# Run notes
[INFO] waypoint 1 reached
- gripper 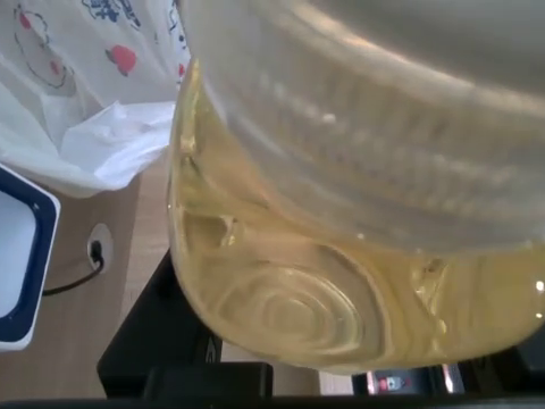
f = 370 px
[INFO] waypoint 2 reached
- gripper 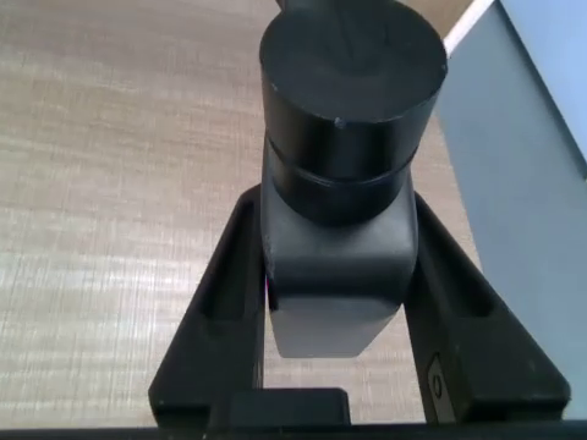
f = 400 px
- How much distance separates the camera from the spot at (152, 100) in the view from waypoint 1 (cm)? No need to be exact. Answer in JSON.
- {"estimate_cm": 41}
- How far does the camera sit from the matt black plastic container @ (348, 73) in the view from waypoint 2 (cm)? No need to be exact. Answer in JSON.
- {"estimate_cm": 6}
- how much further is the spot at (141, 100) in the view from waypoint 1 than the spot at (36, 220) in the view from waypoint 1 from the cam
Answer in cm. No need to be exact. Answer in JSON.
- {"estimate_cm": 18}
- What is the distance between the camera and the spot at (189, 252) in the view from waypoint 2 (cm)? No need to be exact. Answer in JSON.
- {"estimate_cm": 24}
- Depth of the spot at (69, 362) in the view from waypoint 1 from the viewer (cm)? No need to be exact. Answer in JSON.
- {"estimate_cm": 35}
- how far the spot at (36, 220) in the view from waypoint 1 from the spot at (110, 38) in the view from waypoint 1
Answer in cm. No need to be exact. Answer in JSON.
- {"estimate_cm": 22}
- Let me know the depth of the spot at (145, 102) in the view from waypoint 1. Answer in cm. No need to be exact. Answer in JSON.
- {"estimate_cm": 41}
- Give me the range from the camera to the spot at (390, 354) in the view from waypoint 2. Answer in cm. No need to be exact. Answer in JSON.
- {"estimate_cm": 25}
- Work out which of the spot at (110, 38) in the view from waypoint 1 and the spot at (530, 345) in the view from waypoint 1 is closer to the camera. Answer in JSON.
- {"estimate": "spot at (530, 345) in the view from waypoint 1"}
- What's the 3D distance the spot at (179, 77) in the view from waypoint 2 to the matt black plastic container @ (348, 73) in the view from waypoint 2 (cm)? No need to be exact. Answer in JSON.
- {"estimate_cm": 26}
